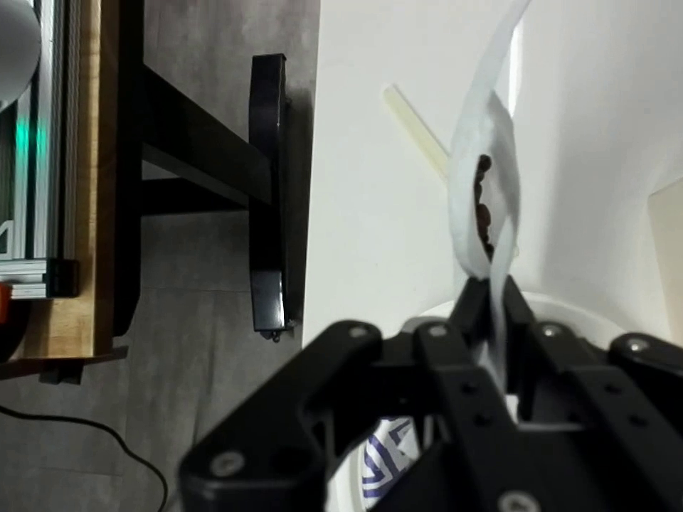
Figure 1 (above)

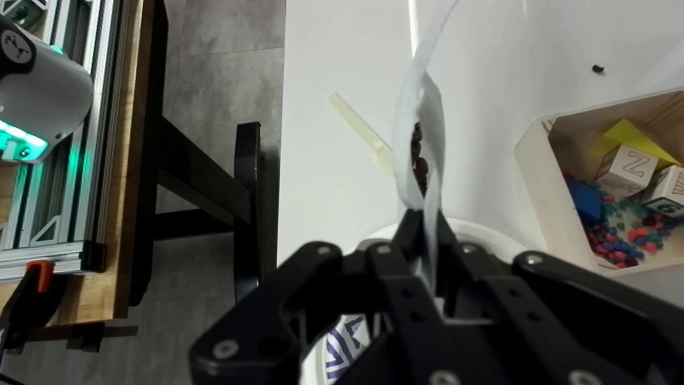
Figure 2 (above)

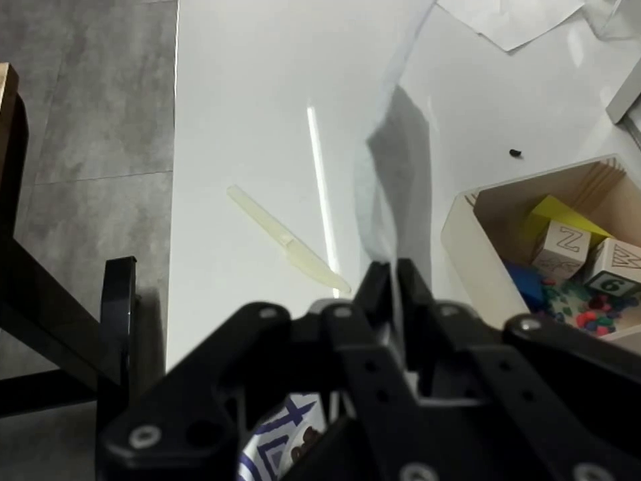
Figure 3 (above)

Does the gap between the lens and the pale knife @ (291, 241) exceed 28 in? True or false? false
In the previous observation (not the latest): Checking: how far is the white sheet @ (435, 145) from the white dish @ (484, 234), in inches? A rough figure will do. 8
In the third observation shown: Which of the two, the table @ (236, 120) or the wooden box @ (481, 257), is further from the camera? table
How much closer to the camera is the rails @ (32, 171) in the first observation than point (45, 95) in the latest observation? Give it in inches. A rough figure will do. 46
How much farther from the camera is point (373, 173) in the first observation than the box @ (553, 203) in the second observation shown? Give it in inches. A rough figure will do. 2
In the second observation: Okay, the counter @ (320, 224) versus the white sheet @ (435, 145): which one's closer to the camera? white sheet
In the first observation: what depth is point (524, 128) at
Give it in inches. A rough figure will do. 14
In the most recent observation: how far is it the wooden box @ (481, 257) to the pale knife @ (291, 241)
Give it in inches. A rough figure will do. 6
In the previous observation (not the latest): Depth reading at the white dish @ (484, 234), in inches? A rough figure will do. 13
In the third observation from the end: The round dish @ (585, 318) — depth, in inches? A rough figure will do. 12
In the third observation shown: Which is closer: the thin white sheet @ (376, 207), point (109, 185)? thin white sheet @ (376, 207)
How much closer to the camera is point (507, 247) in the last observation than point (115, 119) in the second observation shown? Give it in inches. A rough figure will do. 7
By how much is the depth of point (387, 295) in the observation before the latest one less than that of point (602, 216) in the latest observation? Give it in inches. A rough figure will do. 12
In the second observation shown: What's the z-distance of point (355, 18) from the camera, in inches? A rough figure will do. 17
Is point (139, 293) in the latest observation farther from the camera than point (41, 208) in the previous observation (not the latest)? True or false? true
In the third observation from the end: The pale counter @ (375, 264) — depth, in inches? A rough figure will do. 14
